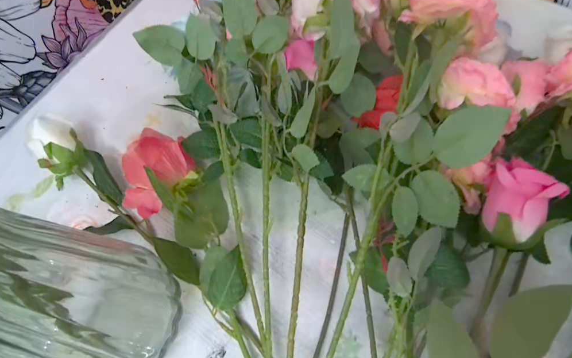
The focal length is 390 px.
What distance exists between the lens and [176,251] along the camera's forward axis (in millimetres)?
340

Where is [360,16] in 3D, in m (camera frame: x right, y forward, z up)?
(0.061, 0.315, 0.123)

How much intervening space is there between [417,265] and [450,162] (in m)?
0.071

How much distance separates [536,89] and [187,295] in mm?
327

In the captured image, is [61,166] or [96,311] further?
[61,166]

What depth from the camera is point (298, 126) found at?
295 millimetres

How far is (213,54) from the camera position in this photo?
390 millimetres

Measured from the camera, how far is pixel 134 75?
458 mm

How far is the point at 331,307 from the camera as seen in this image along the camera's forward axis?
0.307m

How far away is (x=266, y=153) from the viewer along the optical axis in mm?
350

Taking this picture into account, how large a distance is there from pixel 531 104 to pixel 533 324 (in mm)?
157

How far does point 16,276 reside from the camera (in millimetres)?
201

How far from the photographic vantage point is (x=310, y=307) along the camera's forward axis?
0.312 meters

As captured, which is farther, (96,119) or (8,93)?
(8,93)

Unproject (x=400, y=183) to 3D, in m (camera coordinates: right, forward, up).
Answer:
(0.083, 0.273, -0.003)

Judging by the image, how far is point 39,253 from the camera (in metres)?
0.217

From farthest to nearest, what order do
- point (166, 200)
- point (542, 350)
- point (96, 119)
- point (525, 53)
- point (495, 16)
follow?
1. point (96, 119)
2. point (525, 53)
3. point (166, 200)
4. point (495, 16)
5. point (542, 350)

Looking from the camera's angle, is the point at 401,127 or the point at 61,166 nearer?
the point at 401,127

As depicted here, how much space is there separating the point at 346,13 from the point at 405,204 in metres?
0.141

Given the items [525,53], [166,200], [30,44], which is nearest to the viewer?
[166,200]

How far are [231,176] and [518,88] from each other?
9.95 inches

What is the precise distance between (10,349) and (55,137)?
22.7cm

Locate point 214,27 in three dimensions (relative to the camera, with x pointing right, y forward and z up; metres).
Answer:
(-0.070, 0.389, 0.140)
